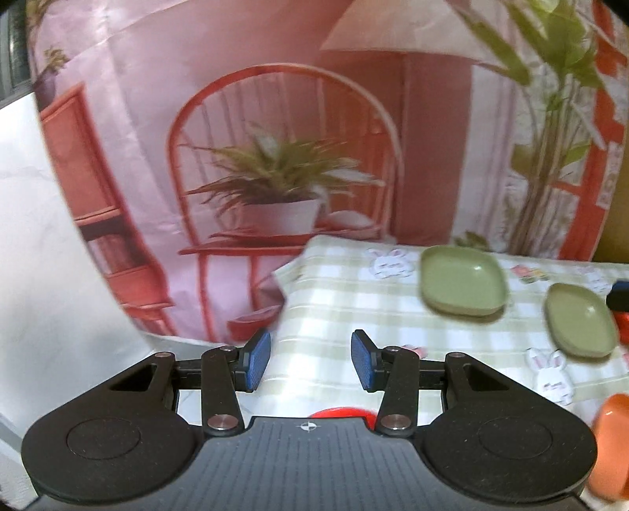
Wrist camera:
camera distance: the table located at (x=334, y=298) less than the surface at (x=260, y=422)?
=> No
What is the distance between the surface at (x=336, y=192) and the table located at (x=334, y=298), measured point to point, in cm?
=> 19.3 cm
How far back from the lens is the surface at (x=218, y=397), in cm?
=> 6.8 cm
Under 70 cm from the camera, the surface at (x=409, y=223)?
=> Yes
